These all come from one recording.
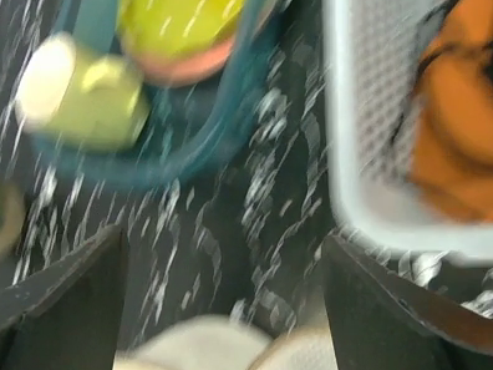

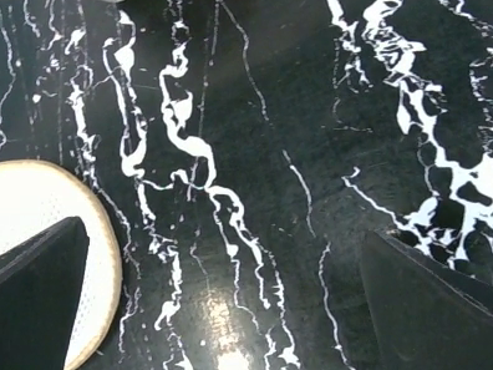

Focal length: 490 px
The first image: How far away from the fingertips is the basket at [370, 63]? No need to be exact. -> 21 cm
